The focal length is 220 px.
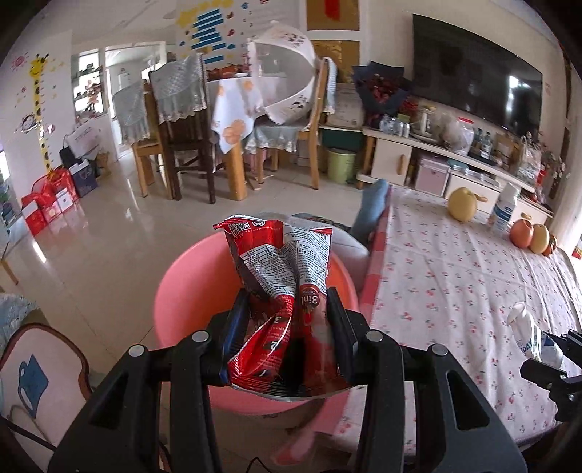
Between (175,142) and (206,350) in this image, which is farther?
(175,142)

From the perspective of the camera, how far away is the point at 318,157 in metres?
1.65

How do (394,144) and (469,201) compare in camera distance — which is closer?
(469,201)

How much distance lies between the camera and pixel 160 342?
0.522 feet

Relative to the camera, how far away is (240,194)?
1.39 m

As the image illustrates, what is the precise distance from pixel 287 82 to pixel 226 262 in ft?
4.16

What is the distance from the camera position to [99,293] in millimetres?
805

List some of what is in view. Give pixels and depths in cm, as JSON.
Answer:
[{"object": "green bin", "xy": [340, 166], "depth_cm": 151.1}, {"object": "pink basin", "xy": [182, 291], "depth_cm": 24.2}]

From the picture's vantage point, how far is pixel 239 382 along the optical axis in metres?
0.07

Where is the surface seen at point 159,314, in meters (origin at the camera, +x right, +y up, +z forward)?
(-0.129, -0.077, 0.188)

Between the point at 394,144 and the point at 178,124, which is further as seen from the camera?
the point at 394,144

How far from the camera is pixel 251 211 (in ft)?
4.29

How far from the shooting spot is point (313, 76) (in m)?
1.03

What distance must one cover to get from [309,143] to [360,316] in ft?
4.58

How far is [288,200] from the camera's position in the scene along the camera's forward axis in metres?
1.40

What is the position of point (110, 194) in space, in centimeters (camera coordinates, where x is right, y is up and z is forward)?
(-182.4, 44.6, 172.3)

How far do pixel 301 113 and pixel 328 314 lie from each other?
4.564 ft

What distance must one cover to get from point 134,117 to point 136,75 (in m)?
3.29
